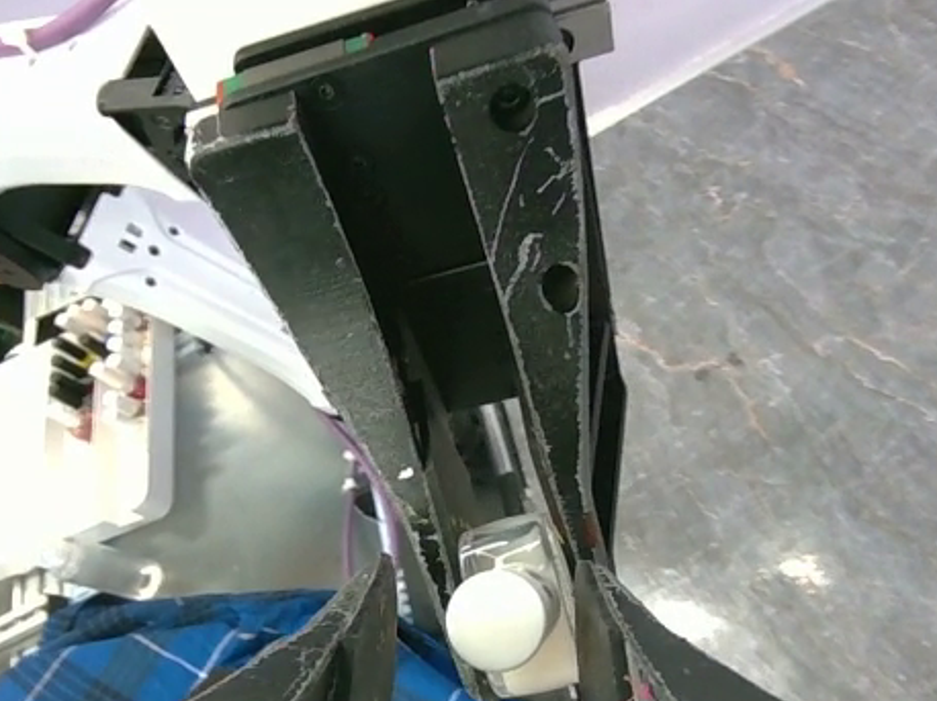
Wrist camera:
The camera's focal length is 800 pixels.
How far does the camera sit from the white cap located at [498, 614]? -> 125 mm.
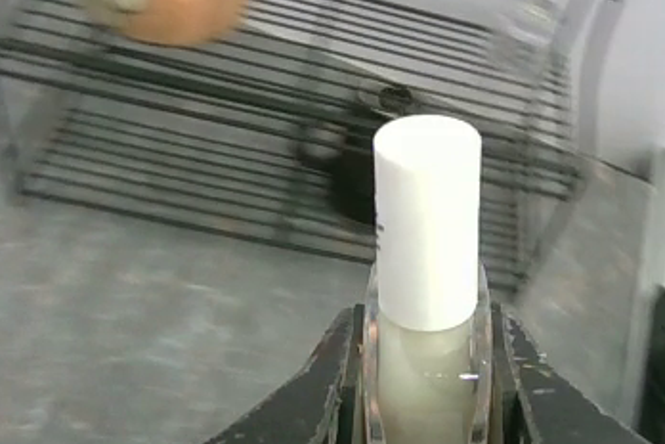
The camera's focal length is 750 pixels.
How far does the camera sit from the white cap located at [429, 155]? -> 105 mm.
